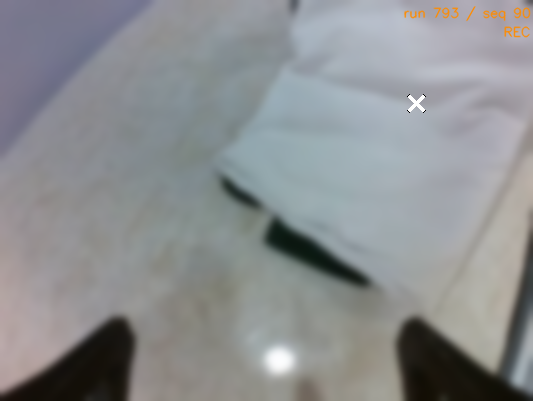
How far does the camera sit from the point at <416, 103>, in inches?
8.9 inches

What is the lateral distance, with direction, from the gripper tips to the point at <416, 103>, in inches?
right 4.3 inches

